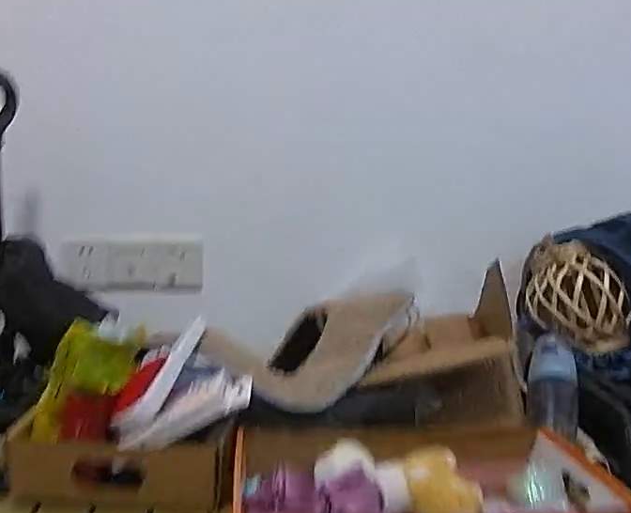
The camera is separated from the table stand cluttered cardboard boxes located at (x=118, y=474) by 637 millimeters.
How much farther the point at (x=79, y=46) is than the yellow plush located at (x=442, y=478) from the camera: 621 millimeters.
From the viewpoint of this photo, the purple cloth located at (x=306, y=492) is 539 millimeters away.
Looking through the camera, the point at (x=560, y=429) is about 833 millimeters away.
